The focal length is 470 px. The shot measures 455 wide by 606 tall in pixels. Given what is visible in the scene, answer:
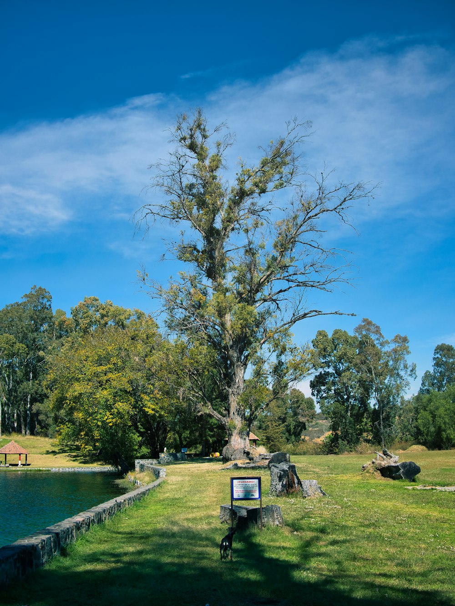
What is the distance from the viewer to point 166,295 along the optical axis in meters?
25.8

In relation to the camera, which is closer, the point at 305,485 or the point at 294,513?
the point at 294,513

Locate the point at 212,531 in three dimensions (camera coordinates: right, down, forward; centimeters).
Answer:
(-26, 385, 802)

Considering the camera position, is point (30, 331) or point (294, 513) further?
point (30, 331)

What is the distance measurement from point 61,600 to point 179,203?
76.5 ft

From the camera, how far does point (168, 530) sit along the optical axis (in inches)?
331

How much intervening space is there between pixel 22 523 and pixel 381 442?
40.1 metres

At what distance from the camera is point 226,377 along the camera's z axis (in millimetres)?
25766

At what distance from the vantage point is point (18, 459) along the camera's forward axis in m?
41.7

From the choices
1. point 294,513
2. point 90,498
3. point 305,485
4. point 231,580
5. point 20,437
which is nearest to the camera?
point 231,580

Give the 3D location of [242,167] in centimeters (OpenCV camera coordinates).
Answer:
(82, -745, 2622)

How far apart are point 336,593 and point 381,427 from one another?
148 feet

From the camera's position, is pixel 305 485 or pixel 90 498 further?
pixel 90 498

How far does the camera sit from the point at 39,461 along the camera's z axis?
39156 mm

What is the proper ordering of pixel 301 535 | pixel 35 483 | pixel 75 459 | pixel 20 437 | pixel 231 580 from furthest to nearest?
pixel 20 437, pixel 75 459, pixel 35 483, pixel 301 535, pixel 231 580

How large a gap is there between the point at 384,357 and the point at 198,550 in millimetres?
43209

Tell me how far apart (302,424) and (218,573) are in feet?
155

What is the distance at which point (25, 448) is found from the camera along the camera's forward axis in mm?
46344

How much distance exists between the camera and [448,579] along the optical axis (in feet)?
17.7

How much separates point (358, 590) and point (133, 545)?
3866 millimetres

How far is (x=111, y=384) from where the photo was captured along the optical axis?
103 ft

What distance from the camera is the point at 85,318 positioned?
5584 cm

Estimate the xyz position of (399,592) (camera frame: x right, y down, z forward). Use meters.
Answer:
(1.82, 3.06, 5.04)
